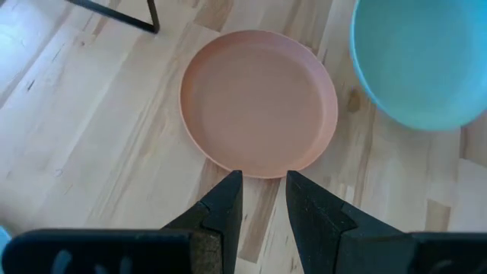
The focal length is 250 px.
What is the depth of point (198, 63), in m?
0.30
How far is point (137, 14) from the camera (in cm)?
31.7
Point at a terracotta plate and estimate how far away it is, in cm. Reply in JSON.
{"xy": [259, 109], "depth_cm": 30.4}
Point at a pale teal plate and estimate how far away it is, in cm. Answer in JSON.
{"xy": [418, 38], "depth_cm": 28.6}
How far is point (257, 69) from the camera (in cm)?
31.9
